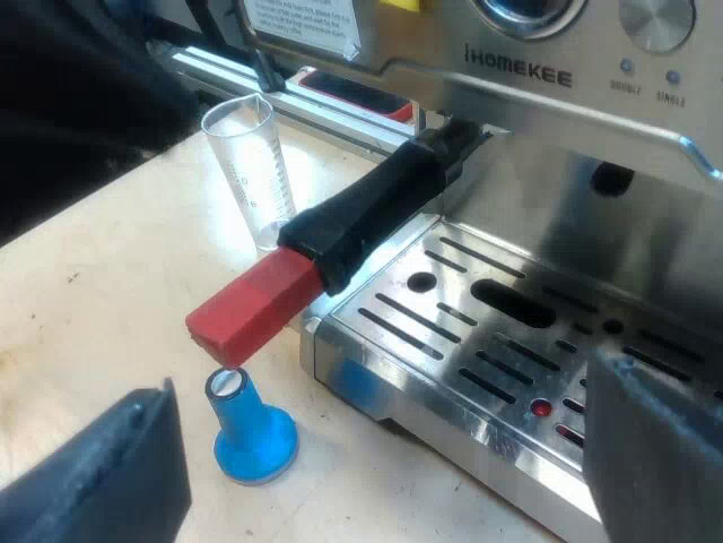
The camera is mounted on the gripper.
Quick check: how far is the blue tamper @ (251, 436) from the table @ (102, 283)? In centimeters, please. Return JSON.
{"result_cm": 25.8}

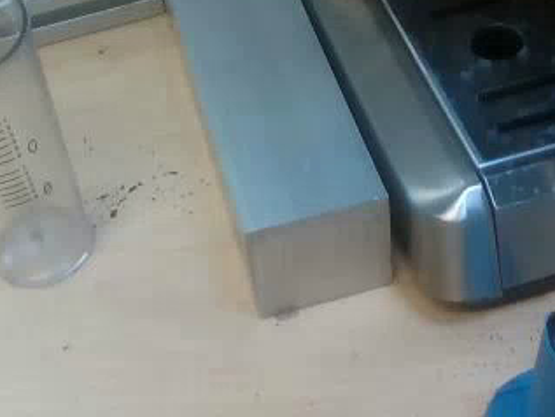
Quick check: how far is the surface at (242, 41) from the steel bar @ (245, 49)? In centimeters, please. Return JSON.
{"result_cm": 0.5}

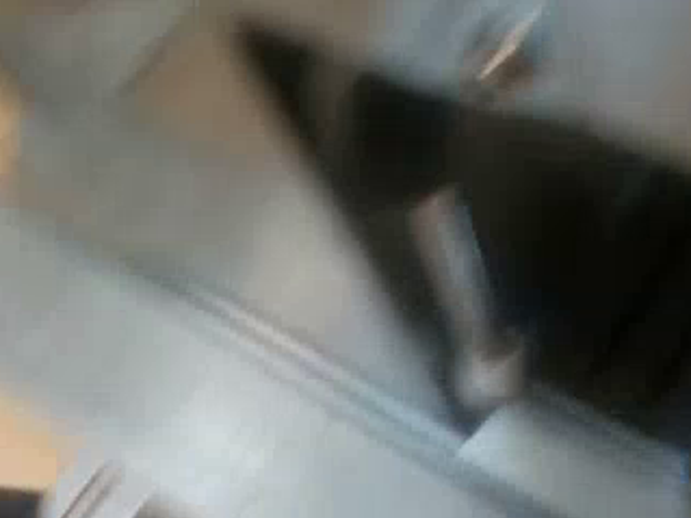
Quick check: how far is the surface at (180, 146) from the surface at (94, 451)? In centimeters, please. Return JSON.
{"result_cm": 10.0}

